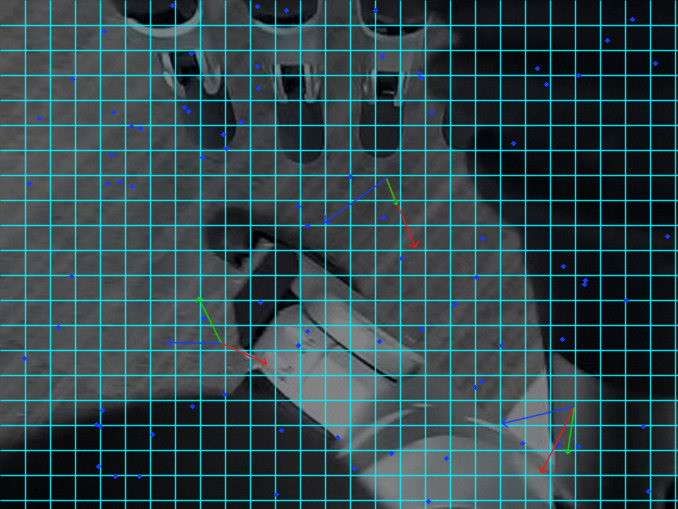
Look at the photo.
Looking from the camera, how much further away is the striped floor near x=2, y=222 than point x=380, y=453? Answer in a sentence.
The gap is 39.1cm.

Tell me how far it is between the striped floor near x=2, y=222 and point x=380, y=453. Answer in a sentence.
My estimate is 51.5cm.

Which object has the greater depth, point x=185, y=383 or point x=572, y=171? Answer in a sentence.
The more distant is point x=185, y=383.

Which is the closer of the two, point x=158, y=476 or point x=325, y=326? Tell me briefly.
Point x=158, y=476, by the look of it.

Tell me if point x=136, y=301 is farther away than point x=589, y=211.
yes

